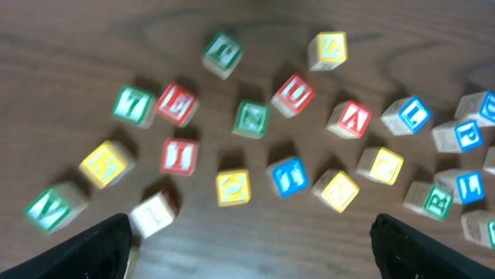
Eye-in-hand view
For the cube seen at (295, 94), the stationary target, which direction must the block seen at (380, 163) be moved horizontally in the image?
Left.

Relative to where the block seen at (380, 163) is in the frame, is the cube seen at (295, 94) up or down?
Up.

